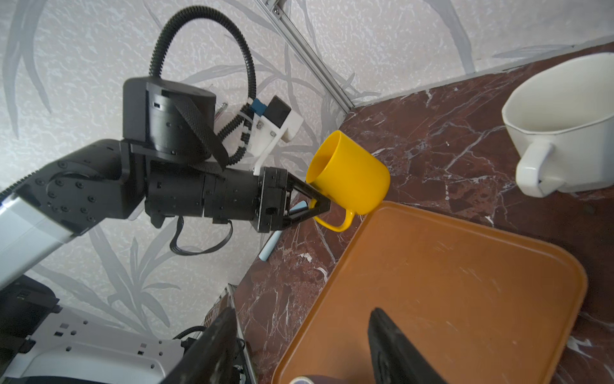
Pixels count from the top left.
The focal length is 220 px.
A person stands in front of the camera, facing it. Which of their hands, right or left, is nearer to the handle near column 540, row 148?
left
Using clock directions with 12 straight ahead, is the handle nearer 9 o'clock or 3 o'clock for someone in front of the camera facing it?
9 o'clock
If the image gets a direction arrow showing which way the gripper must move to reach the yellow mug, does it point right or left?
right
